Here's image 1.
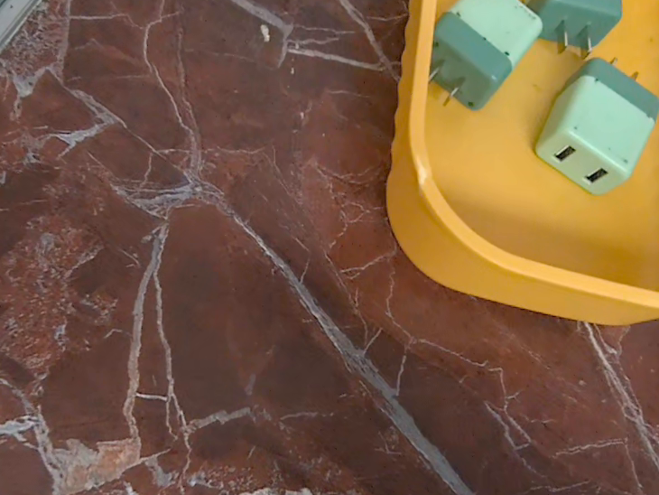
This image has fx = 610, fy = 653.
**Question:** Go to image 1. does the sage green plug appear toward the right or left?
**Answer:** right

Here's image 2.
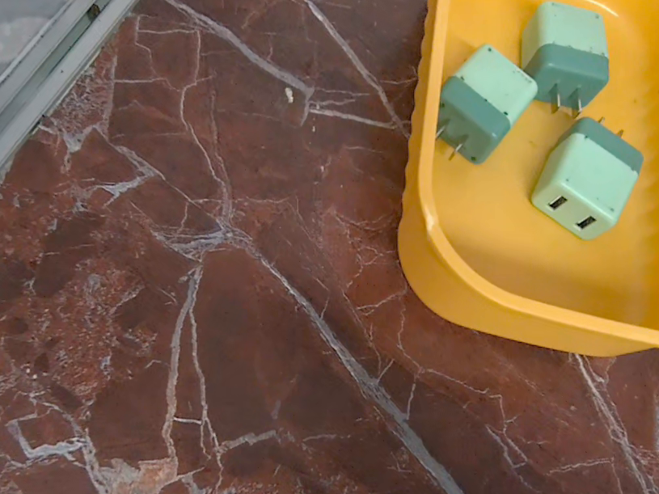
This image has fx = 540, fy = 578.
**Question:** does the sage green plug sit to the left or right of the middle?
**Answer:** right

